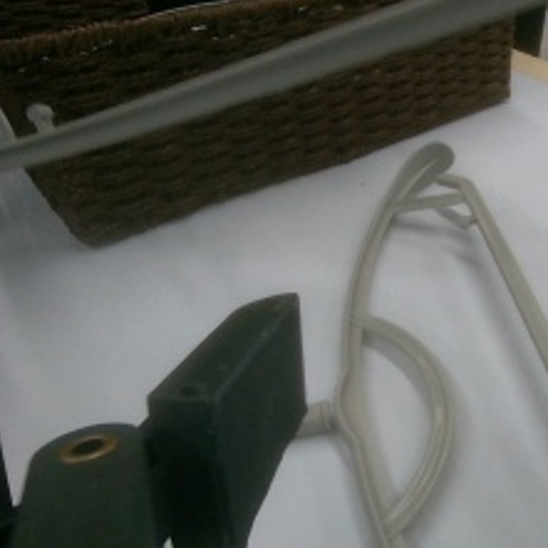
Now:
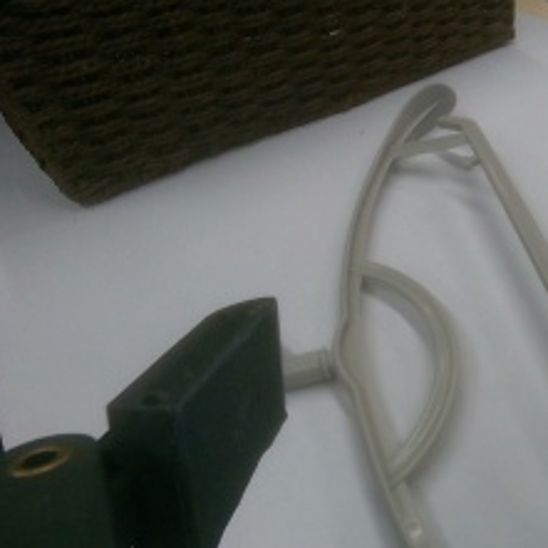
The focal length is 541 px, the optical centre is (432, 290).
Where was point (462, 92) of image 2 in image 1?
[459, 151]
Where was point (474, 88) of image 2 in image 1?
[471, 146]
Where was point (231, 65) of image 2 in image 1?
[243, 119]
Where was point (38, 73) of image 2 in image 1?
[61, 124]
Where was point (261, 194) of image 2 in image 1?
[266, 242]
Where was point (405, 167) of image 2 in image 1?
[404, 221]
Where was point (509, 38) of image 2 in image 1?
[504, 97]
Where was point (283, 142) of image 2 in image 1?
[288, 191]
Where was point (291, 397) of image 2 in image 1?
[295, 446]
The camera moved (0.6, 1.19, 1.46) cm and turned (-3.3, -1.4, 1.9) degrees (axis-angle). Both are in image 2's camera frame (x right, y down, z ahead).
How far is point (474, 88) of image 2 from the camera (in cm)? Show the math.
Same point in image 1: (471, 146)
Lens distortion: small
Without the rotation = (471, 146) rotated by (3.3, 1.4, -1.9) degrees = (480, 110)
Disparity in y = 110 - 88 = 22 px
Pixels from centre = 110 - 290 = -180 px
Depth = (focal length * move down - pixels from centre * move ahead) / disparity = (541 * 1.19 - (-180) * 1.46) / 22 = (643.79 - (-262.8)) / 22 = 906.59 / 22 = 41.2 cm
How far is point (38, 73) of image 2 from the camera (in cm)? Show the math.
Same point in image 1: (61, 124)
Lens distortion: small
Without the rotation = (61, 124) rotated by (3.3, 1.4, -1.9) degrees = (68, 105)
Disparity in y = 105 - 73 = 32 px
Pixels from centre = 105 - 290 = -185 px
Depth = (focal length * move down - pixels from centre * move ahead) / disparity = (541 * 1.19 - (-185) * 1.46) / 32 = (643.79 - (-270.1)) / 32 = 913.89 / 32 = 28.6 cm
